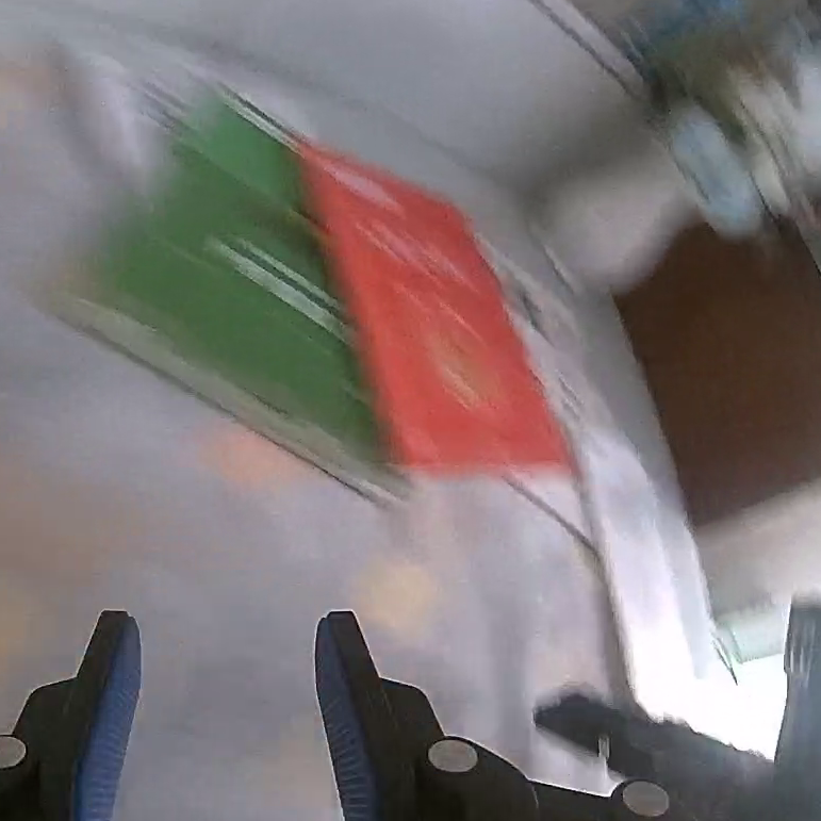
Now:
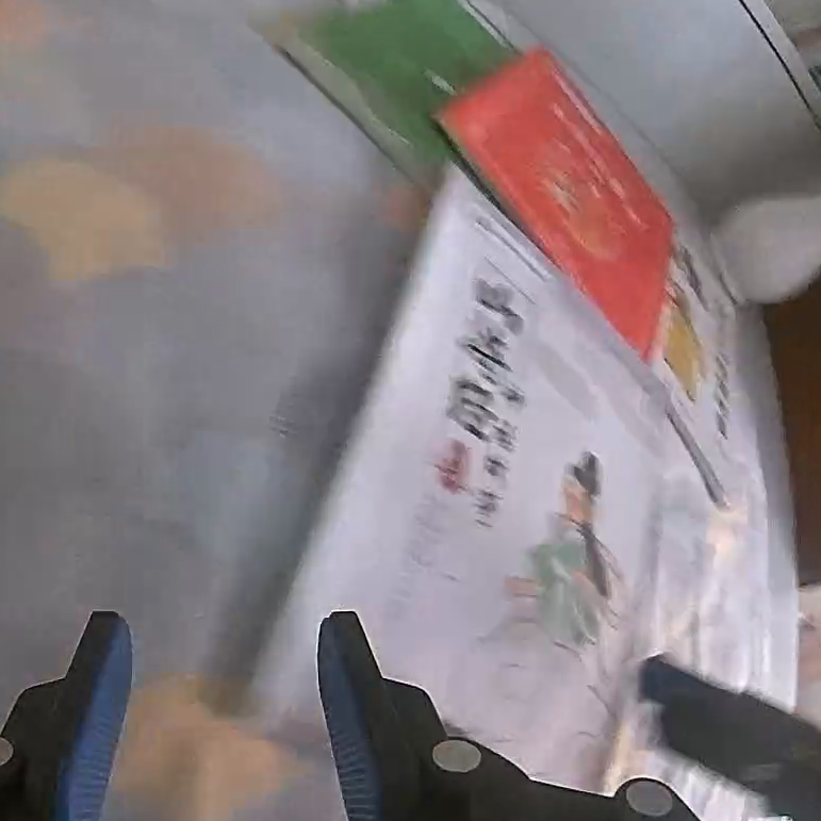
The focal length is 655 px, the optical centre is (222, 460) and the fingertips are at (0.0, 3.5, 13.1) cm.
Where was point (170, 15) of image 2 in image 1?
out of view
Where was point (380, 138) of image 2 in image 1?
[210, 392]
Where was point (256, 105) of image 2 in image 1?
[79, 418]
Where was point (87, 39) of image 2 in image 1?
out of view
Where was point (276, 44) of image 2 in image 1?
[79, 324]
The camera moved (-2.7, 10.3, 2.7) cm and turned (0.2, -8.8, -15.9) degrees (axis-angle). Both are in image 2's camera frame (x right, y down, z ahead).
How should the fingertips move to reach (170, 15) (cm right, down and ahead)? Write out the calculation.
In image 1: out of view, so can't triangulate
Depth by eye ≈ 20.6 cm
Right of the camera ≈ -2.0 cm
Down from the camera ≈ -16.9 cm
Offset = (right, down, depth) - fingertips = (-2.0, -16.9, 20.6) - (0.0, 3.5, 13.1) = (-2.0, -20.4, 7.5) cm
Would closing now pinch that exact spot? no
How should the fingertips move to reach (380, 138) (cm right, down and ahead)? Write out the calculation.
In image 1: (210, 392)
Lens distortion: too large to triangulate
Depth by eye ≈ 23.7 cm
Right of the camera ≈ 6.4 cm
Down from the camera ≈ -13.0 cm
Offset = (right, down, depth) - fingertips = (6.4, -13.0, 23.7) - (0.0, 3.5, 13.1) = (6.4, -16.5, 10.6) cm
Would closing now pinch that exact spot? no
